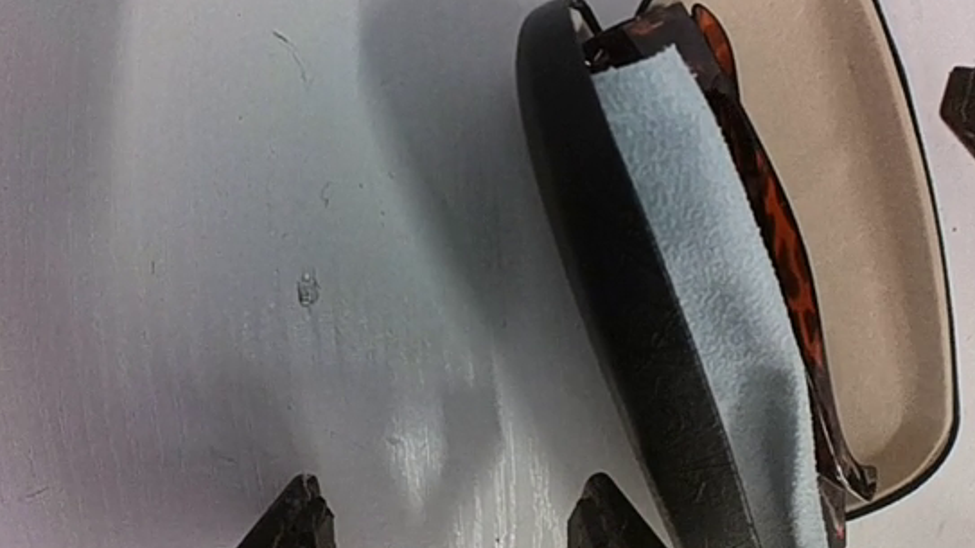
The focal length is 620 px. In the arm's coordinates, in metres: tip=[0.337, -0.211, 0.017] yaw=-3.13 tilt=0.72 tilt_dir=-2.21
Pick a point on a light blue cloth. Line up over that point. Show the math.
Light blue cloth: at (663, 124)
Going straight down, the gripper lands at: (418, 482)
Error right in the picture ≈ 0.011 m
Error up in the picture ≈ 0.059 m
Picture right, in the arm's axes = (cos(yaw), sin(yaw)) = (cos(-3.13), sin(-3.13)) = (-1.000, -0.012)
Picture up, in the arm's axes = (-sin(yaw), cos(yaw)) = (0.012, -1.000)
Move = error right · picture right + error up · picture up = 0.011 · (-1.000, -0.012) + 0.059 · (0.012, -1.000) = (-0.010, -0.059) m
New position = tip + move = (0.337, -0.211) + (-0.010, -0.059) = (0.327, -0.270) m
Length of the move = √((-0.010)² + (-0.059)²) = 0.060 m
Lined up to begin with (within 0.02 m)? 0.060 ≥ 0.02, so no
